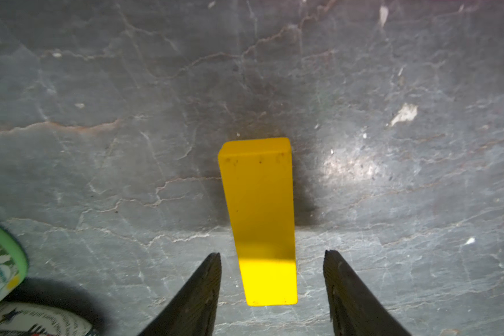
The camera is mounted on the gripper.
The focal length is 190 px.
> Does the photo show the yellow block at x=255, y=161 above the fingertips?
Yes.
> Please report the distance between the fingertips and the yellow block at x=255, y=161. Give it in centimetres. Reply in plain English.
The gap between the jaw tips and the yellow block is about 5.3 cm.
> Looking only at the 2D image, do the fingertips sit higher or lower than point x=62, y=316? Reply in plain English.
The fingertips are higher in the 2D image.
